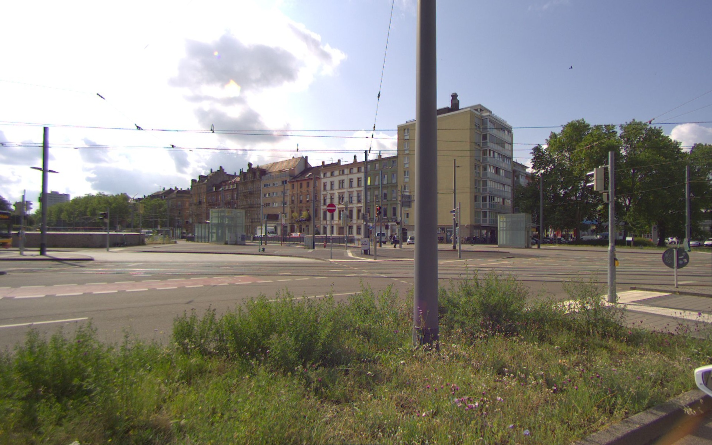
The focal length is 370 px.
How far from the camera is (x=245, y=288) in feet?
31.7

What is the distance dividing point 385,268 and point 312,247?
16.7m

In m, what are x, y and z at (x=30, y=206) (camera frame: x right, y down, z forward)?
(-20.37, -1.10, 22.64)

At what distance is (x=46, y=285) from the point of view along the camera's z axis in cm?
949

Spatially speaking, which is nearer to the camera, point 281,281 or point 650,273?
point 281,281

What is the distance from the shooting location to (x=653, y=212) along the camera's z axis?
187 feet

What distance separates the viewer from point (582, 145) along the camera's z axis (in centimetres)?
5540

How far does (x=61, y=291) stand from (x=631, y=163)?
232 ft

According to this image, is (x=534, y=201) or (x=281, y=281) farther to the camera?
(x=534, y=201)

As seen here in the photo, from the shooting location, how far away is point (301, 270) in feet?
45.8

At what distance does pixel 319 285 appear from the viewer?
1036 centimetres

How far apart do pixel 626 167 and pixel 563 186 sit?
8.86 meters

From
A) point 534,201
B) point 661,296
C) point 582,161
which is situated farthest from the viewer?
point 534,201

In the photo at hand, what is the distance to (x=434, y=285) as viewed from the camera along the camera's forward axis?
420 inches

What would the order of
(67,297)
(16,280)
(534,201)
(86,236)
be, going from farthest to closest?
(534,201) > (86,236) > (16,280) > (67,297)

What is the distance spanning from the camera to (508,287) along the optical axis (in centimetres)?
665

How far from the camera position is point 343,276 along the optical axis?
41.2 feet

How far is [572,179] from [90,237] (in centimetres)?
6420

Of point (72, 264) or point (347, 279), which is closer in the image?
point (347, 279)

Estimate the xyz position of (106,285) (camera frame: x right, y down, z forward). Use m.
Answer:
(-6.67, 1.54, 9.66)

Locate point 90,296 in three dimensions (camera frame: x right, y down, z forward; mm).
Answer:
(-5918, 1515, 8050)

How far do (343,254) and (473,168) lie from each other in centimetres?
4808

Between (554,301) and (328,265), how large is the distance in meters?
9.62
